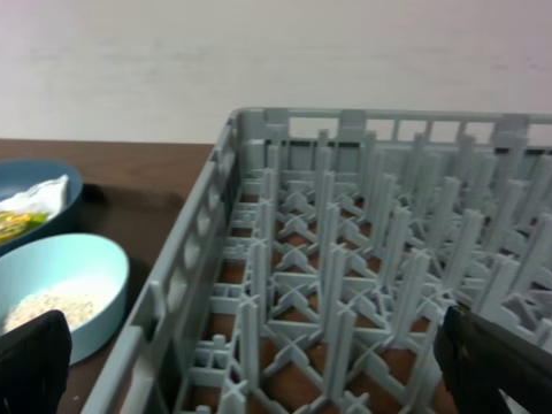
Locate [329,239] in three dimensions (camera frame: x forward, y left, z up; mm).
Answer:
(315, -44, -27)

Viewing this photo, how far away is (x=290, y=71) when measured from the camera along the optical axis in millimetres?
560

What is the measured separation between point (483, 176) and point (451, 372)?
35.7 cm

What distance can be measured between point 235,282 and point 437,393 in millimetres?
176

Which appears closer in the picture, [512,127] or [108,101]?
[512,127]

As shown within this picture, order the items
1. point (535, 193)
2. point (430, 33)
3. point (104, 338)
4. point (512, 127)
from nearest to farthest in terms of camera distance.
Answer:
point (104, 338) → point (535, 193) → point (512, 127) → point (430, 33)

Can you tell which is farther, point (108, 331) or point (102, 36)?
point (102, 36)

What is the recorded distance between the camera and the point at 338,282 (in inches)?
10.22

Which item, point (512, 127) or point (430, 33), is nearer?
point (512, 127)

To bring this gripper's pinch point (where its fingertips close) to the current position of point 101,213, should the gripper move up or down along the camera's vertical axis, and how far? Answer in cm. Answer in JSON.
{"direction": "up", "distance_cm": 2.7}

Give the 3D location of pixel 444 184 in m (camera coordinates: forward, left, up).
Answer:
(0.348, -0.151, 0.020)

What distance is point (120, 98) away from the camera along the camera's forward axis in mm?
591

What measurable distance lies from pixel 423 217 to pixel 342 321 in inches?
9.72

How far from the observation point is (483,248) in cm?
37.2

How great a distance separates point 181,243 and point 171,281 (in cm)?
2.7

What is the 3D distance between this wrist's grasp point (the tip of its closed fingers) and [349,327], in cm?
12.8

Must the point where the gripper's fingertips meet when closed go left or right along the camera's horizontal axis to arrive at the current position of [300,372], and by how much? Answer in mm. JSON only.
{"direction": "right", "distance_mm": 25}

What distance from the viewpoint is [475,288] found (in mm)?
329

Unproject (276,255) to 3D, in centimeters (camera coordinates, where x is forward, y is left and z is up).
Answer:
(37.0, 0.0, -4.8)

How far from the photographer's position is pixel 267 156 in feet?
1.66

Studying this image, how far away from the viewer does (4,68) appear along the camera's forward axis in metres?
0.57

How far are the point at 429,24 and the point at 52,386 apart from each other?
0.59 metres

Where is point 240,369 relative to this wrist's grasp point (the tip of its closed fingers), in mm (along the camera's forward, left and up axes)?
(153, 16, -74)

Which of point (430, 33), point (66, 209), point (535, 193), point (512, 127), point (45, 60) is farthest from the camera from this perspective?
point (45, 60)

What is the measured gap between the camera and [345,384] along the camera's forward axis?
25.9 centimetres

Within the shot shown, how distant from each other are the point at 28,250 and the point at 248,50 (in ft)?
1.31

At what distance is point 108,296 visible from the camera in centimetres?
30.7
